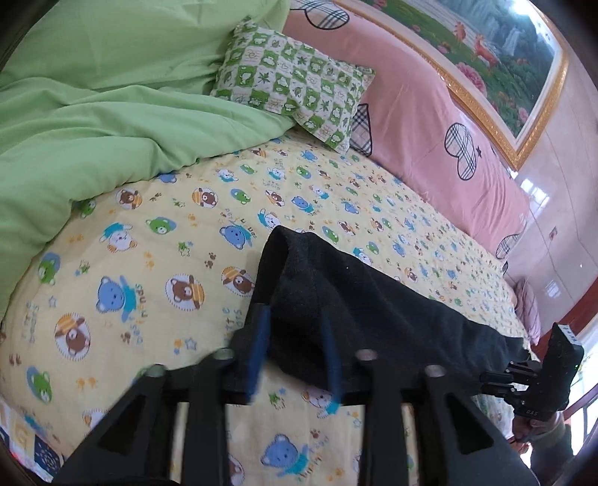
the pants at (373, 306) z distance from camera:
194mm
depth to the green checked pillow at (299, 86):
378mm
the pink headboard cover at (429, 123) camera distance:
499mm
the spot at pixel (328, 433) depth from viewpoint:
134mm
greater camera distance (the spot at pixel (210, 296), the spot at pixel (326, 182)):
the spot at pixel (326, 182)
